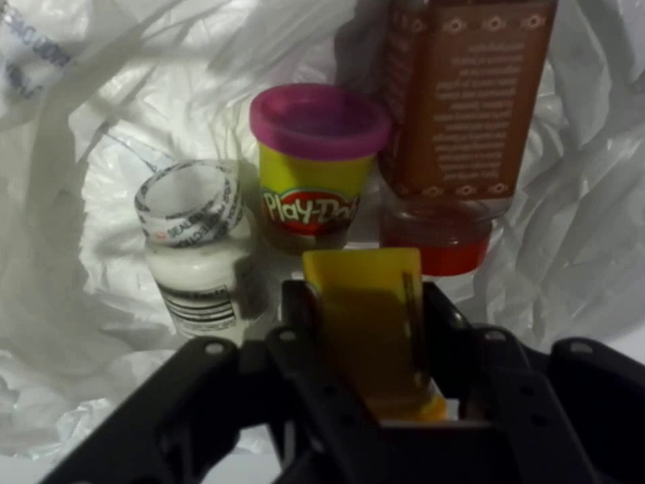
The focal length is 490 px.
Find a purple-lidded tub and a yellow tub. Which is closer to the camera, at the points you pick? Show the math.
Purple-lidded tub: at (320, 127), depth ~ 16.8 cm
Yellow tub: at (369, 323), depth ~ 14.8 cm
Depths: 14.8 < 16.8
Closer: yellow tub
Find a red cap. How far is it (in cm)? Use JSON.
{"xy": [451, 258], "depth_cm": 19.5}
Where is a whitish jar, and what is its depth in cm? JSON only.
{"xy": [199, 269], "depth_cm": 17.7}
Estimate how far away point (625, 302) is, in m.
0.238
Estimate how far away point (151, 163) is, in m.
0.210
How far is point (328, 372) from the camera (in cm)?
10.3
